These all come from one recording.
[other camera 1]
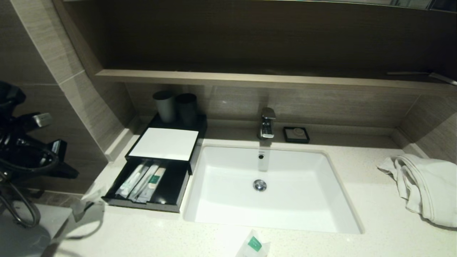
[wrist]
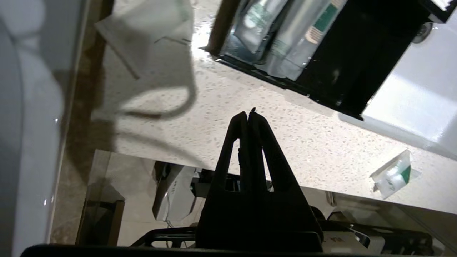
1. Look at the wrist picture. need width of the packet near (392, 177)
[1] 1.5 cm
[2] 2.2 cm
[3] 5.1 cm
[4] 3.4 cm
3
